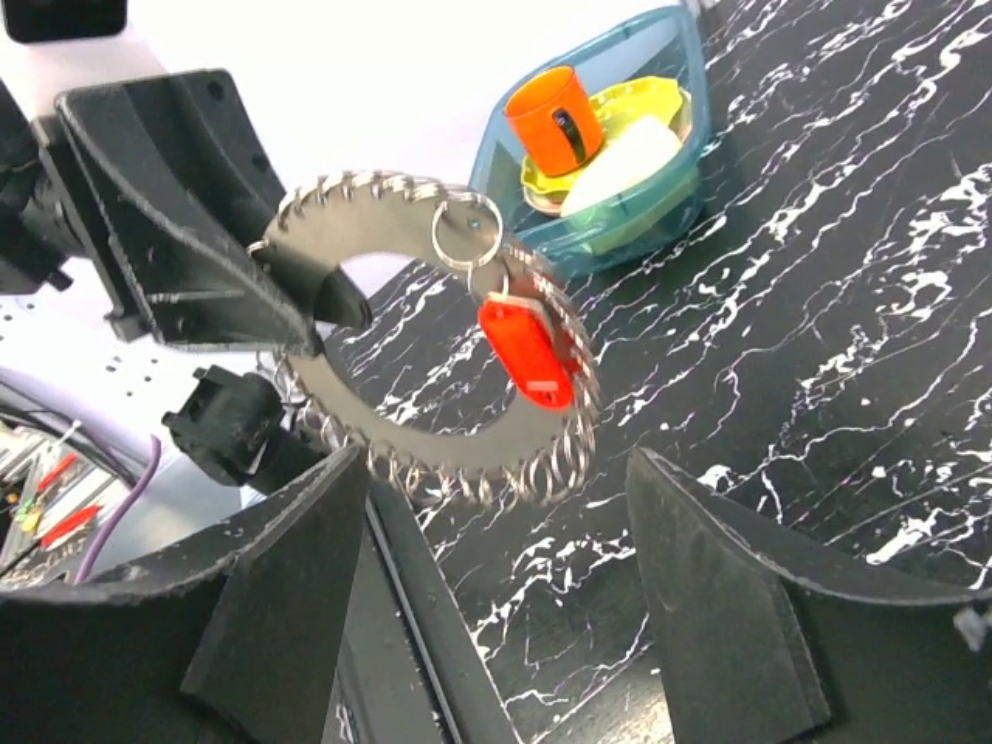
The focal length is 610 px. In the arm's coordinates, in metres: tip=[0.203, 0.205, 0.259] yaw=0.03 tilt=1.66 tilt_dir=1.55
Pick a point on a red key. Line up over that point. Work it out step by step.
Red key: pixel (527, 352)
Spot straight below the gripper: (743, 727)
Gap right in the picture: about 0.002 m
Gap up in the picture: about 0.056 m
Picture right, in the arm's axes = (cos(yaw), sin(yaw)) = (cos(0.03), sin(0.03)) = (1.000, 0.030)
Picture up, in the arm's axes = (-sin(yaw), cos(yaw)) = (-0.030, 1.000)
Move = gap right * picture right + gap up * picture up = 0.002 * (1.000, 0.030) + 0.056 * (-0.030, 1.000) = (0.000, 0.056) m
New position = tip + move = (0.203, 0.205) + (0.000, 0.056) = (0.203, 0.261) m
Length of the move = sqrt(0.000^2 + 0.056^2) = 0.056 m
Lined up before moving (within 0.02 m)? 0.056 >= 0.02, so no
